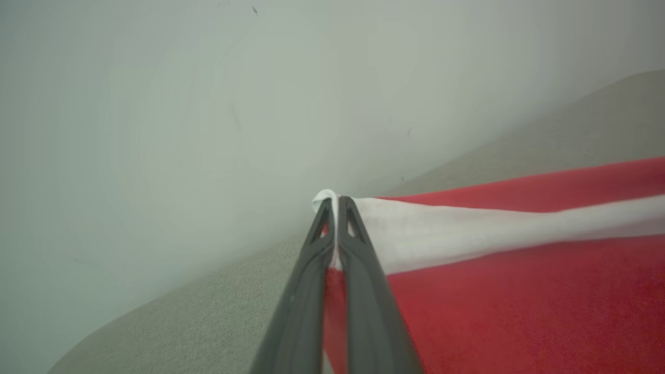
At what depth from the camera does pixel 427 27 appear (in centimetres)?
41.1

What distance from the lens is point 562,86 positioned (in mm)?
538

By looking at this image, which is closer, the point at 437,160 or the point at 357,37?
the point at 357,37

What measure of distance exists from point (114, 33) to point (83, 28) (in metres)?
0.035

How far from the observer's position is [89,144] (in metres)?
0.354

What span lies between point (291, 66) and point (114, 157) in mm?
304

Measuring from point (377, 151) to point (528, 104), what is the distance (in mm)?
362

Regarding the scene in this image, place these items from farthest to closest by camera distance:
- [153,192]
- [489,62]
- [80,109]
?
1. [489,62]
2. [153,192]
3. [80,109]

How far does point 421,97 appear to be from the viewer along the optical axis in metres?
0.462

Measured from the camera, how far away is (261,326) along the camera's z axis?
0.732 ft

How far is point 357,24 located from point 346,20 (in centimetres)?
1.8

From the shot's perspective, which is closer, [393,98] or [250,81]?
[250,81]

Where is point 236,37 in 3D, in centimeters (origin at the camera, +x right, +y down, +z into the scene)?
(-13.6, -22.9, 34.8)

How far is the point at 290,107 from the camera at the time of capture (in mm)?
409

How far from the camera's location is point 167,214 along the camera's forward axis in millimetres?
429

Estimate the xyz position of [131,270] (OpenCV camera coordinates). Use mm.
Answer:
(-371, 133, 453)

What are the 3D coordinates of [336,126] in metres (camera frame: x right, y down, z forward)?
(0.007, -0.128, 0.442)

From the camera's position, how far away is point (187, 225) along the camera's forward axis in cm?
44.6

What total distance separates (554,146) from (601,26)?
0.458m

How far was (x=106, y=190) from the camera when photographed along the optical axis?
386 millimetres

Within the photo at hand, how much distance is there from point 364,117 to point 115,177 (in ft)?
1.374

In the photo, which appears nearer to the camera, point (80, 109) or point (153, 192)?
point (80, 109)

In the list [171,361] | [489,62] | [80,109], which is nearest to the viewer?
[171,361]
